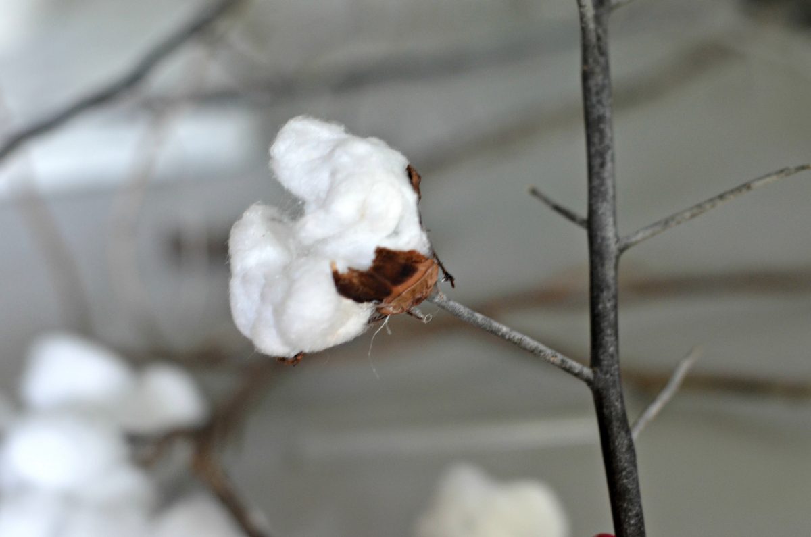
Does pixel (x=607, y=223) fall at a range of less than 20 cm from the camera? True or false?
false
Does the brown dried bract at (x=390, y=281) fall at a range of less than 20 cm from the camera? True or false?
false
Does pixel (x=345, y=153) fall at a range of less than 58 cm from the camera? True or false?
true
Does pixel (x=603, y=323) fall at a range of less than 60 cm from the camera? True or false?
true
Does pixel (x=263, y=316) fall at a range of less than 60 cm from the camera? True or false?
true
